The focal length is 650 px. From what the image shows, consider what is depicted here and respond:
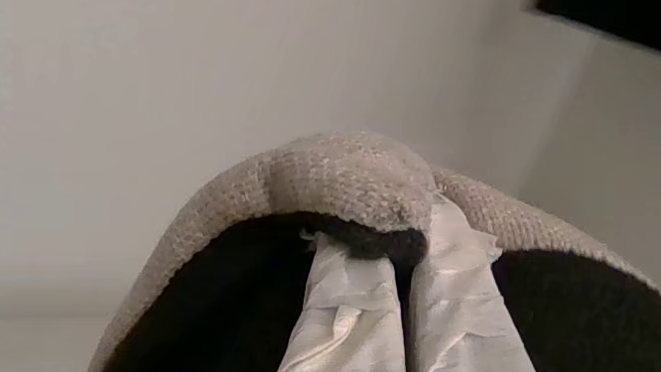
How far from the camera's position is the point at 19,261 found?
579 mm

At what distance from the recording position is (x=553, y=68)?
66.3cm

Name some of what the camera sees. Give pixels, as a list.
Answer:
- cushion [337, 174]

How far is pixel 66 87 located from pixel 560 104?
0.482 m

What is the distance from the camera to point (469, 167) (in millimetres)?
709

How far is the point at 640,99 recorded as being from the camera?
0.610 meters

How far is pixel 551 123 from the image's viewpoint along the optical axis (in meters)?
0.696

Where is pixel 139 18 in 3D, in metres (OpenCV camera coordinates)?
(-0.147, -0.129, 0.509)

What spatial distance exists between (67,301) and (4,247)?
0.081 meters

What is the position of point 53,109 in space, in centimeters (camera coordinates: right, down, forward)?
(-22.3, -6.1, 52.4)

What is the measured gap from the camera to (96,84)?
1.726 feet

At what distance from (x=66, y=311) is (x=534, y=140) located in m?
0.515

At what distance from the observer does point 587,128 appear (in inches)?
25.95

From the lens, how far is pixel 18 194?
551 mm
